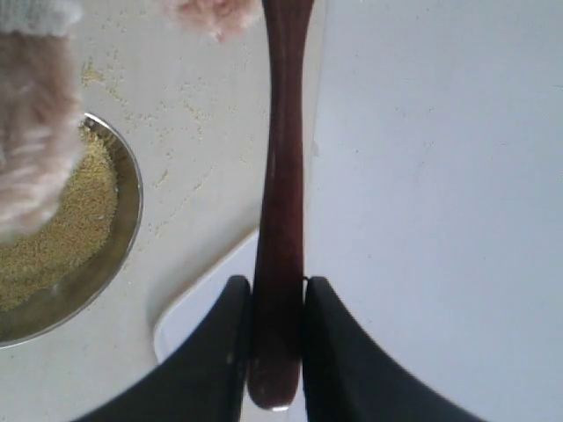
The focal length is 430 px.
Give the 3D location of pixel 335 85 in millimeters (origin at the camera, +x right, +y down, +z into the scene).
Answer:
(71, -137, 553)

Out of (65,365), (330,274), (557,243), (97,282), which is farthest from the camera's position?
(330,274)

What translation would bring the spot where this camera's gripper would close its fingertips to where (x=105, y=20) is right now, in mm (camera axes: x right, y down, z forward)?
(-119, -150, 180)

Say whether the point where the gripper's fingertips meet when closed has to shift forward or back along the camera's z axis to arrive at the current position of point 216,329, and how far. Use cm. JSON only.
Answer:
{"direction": "back", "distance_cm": 3.3}

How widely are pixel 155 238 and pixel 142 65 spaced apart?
0.156 m

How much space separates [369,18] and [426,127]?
0.141 meters

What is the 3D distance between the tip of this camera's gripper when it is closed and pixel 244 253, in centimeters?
41.6

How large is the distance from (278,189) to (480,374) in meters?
0.556

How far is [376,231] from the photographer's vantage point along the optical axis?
58.1cm

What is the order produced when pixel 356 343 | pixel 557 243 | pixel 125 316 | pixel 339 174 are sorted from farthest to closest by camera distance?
pixel 339 174, pixel 557 243, pixel 125 316, pixel 356 343

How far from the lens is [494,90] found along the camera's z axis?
17.51 inches

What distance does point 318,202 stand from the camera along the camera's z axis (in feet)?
2.056

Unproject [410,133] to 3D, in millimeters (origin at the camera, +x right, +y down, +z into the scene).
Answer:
(154, -71, 512)

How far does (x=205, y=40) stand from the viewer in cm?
38.2

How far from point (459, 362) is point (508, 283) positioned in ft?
0.451

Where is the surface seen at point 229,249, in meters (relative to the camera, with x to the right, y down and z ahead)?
(-0.059, 0.066, 0.505)

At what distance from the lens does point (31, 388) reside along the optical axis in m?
0.340

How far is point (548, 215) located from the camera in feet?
1.476

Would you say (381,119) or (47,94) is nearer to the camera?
(47,94)

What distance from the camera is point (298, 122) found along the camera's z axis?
4.42 inches

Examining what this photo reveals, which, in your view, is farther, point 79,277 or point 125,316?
point 125,316

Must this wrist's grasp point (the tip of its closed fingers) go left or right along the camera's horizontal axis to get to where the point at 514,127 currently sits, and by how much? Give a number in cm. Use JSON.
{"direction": "right", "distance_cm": 23.8}

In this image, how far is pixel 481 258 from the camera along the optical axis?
1.660 feet

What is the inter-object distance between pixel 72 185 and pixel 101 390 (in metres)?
0.230

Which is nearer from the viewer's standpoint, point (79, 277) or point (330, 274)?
point (79, 277)

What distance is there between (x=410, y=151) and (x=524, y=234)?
0.150 metres

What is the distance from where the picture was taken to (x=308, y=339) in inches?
3.94
